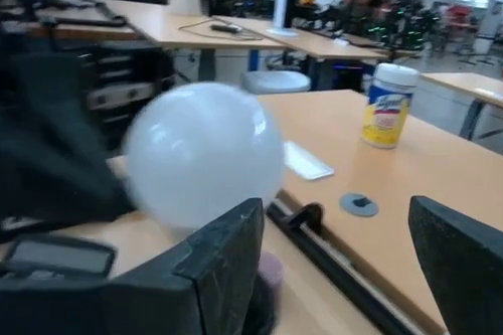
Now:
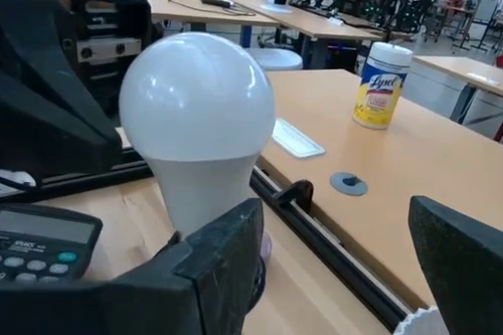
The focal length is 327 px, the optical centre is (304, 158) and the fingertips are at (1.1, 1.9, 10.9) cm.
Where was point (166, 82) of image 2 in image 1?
[174, 135]
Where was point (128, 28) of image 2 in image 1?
[140, 74]
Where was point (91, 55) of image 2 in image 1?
[105, 102]
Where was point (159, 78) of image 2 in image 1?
[167, 131]
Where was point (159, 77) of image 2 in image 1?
[167, 130]
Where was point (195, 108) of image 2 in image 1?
[202, 158]
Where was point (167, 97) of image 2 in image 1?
[174, 148]
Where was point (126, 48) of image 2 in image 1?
[138, 93]
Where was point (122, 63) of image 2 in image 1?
[133, 106]
